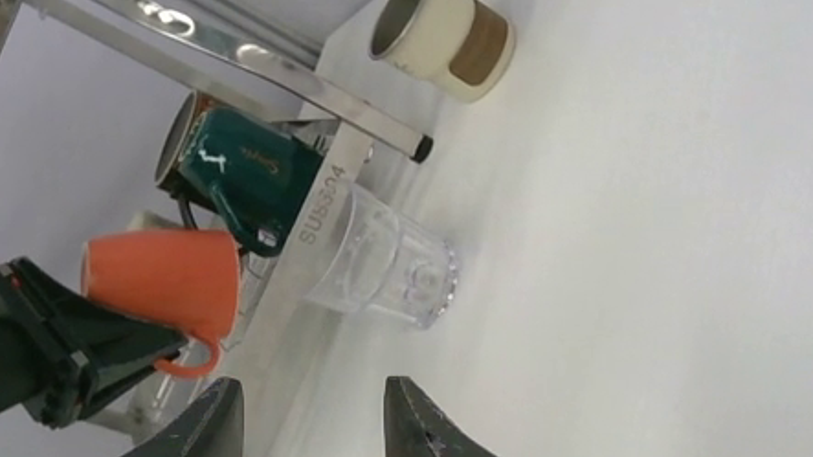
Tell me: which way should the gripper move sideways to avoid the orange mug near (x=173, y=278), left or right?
right
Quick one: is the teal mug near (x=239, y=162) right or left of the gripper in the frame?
left
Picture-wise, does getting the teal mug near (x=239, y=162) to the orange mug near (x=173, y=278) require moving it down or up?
down
